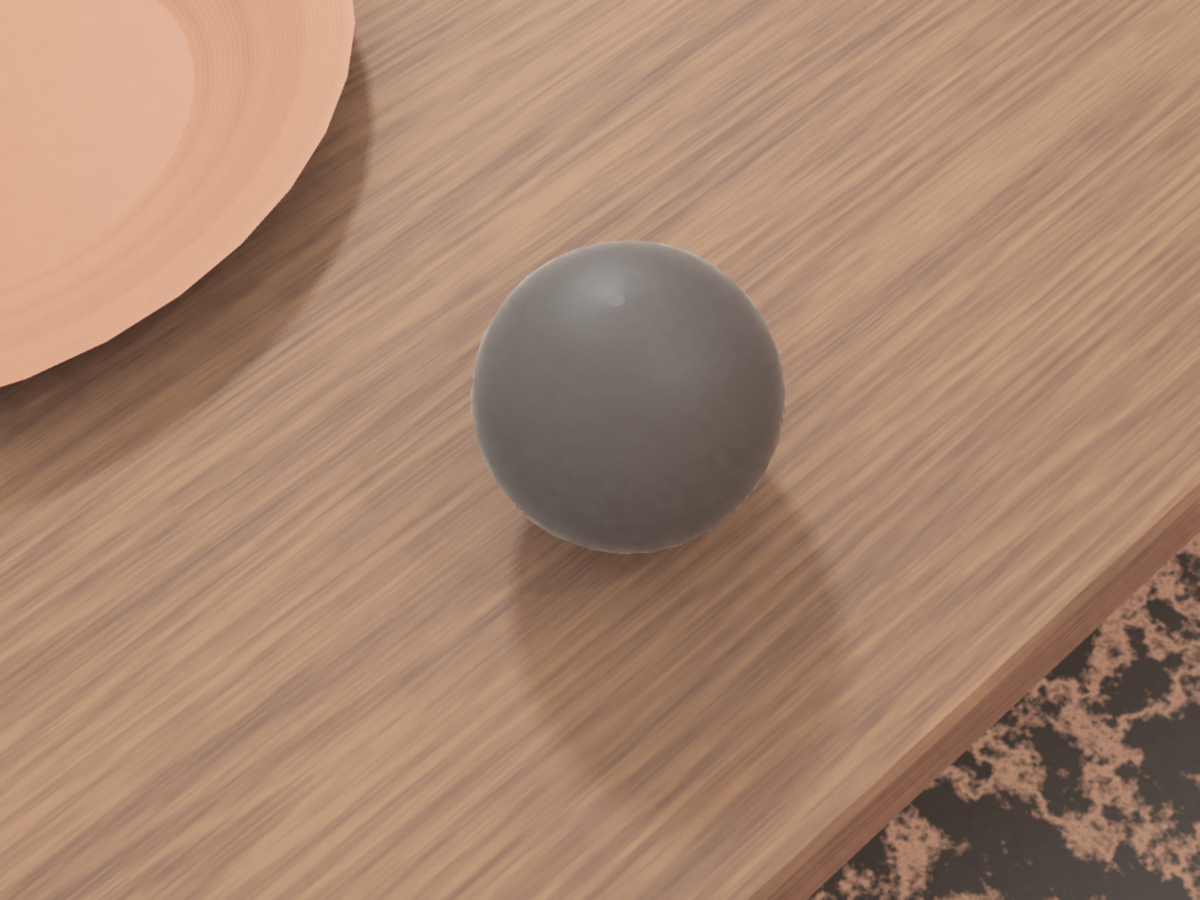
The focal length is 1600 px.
farther from lens, the ball at (628, 396) or the surface at (483, 560) - The surface at (483, 560)
lens-to-surface at (81, 325) distance - 38.5 cm
estimated depth of the surface at (720, 491) - 32.2 cm
sensor-to-surface at (159, 214) distance - 41.7 cm
